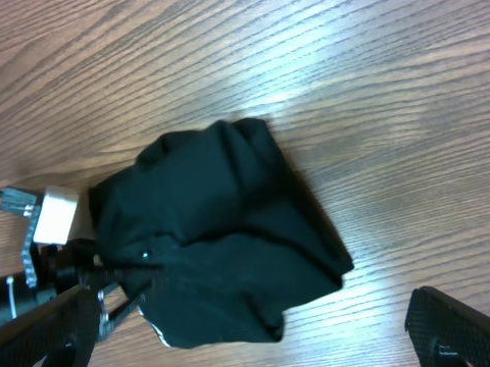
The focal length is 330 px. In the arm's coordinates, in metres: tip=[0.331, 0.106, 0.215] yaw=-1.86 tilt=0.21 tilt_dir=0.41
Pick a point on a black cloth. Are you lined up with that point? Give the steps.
Black cloth: pixel (207, 214)
Going straight down, the gripper lands at: (287, 157)
Gap right in the picture ≈ -0.069 m
Gap up in the picture ≈ -0.051 m
Picture right, in the arm's axes = (cos(yaw), sin(yaw)) = (cos(-1.86), sin(-1.86)) = (-0.285, -0.958)
Picture up, in the arm's axes = (-sin(yaw), cos(yaw)) = (0.958, -0.285)
Move = gap right × picture right + gap up × picture up = -0.069 × (-0.285, -0.958) + (-0.051) × (0.958, -0.285) = (-0.029, 0.081) m
New position = tip + move = (0.331, 0.106) + (-0.029, 0.081) = (0.302, 0.187) m
Distance to move = √((-0.029)² + 0.081²) = 0.086 m
Lined up (within 0.02 m)? 0.086 ≥ 0.02, so no
